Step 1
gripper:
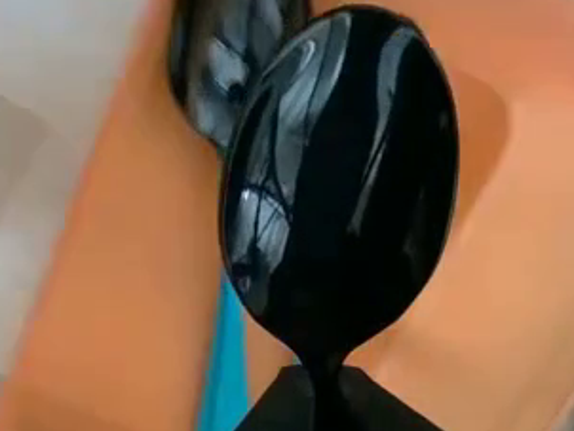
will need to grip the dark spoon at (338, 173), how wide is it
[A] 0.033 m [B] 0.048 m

[A]

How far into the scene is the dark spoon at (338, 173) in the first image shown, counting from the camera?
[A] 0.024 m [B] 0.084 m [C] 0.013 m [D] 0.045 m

[B]

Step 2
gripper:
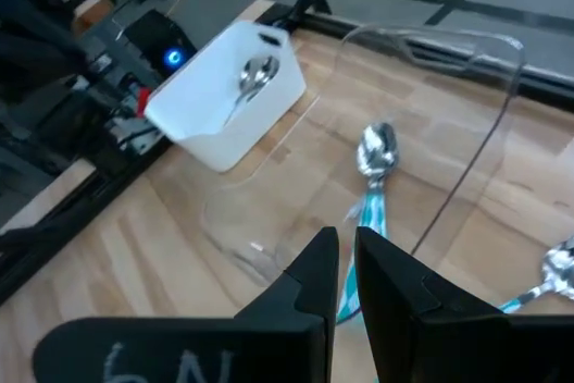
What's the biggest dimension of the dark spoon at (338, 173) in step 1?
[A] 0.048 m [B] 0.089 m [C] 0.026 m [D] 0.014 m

[A]

